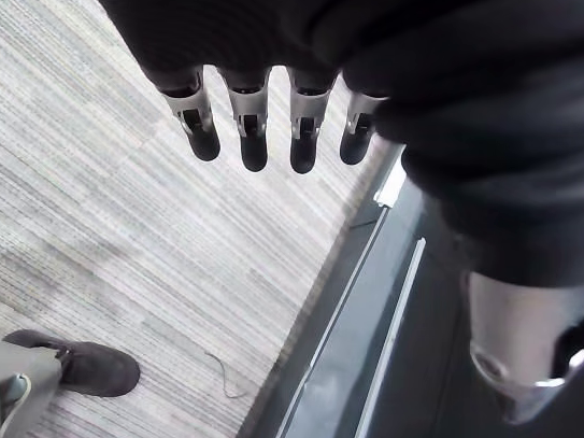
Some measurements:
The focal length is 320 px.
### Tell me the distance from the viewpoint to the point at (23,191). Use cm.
Somewhere near 48.6 cm.

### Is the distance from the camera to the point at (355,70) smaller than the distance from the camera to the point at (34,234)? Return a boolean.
true

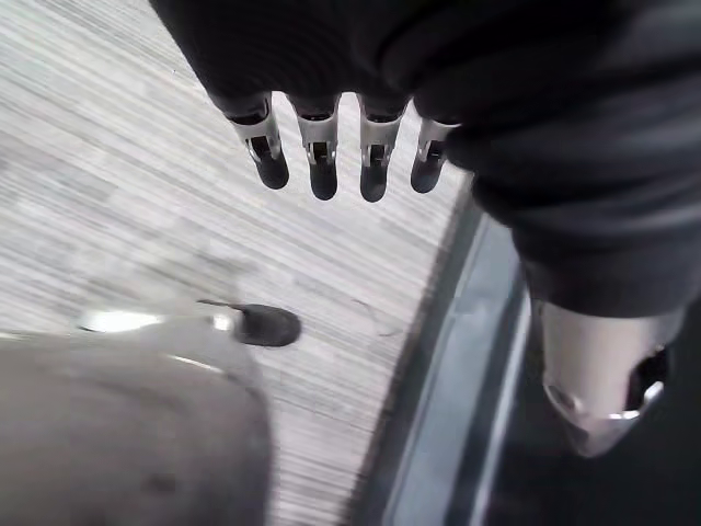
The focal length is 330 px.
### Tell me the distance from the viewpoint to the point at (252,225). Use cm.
Somewhere near 58.0 cm.

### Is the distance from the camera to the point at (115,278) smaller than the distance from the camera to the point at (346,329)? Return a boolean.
true

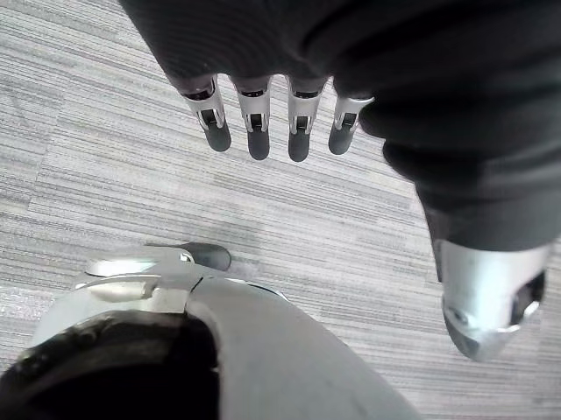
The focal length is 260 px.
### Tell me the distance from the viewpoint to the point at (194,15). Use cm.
Somewhere near 6.6 cm.

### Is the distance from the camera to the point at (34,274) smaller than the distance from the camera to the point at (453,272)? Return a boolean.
false

